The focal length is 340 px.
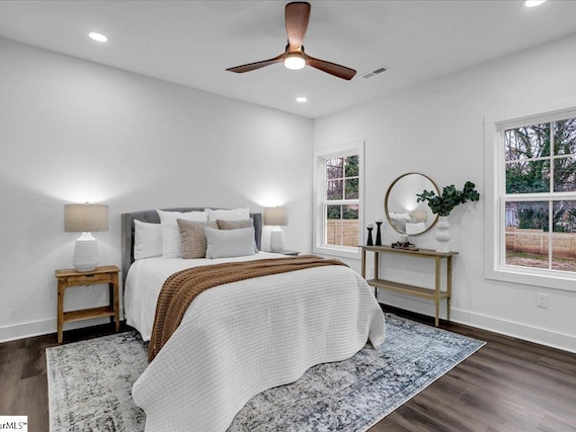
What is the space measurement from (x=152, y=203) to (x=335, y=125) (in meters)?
2.82

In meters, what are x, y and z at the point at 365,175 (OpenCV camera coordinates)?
(1.08, -0.56, 4.70)

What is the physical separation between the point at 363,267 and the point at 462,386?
7.07ft

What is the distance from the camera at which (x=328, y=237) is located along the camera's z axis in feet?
18.0

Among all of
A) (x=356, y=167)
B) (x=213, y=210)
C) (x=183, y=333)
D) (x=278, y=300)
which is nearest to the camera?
(x=183, y=333)

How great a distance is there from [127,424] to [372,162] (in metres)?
3.86

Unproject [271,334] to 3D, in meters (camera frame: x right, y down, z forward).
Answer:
(-0.10, 0.78, 2.28)

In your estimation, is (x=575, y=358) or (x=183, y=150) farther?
(x=183, y=150)

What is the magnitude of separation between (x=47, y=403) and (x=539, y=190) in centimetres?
417

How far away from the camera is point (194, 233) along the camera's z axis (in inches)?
140

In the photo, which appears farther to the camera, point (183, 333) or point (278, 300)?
point (278, 300)

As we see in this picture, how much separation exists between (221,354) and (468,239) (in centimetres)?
285

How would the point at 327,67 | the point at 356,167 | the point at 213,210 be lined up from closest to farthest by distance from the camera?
the point at 327,67, the point at 213,210, the point at 356,167

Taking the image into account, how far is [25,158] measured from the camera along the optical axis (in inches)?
130

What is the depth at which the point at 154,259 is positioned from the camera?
138 inches

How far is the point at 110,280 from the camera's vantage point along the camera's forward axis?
3.37m

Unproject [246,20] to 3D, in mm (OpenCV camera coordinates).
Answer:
(-329, -1562, 2770)

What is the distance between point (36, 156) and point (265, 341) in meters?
2.83

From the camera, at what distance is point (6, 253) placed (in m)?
3.22

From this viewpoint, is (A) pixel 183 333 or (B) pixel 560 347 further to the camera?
(B) pixel 560 347

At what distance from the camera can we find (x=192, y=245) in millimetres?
3493

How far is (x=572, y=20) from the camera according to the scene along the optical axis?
8.66 ft

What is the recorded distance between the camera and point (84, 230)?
3220 mm
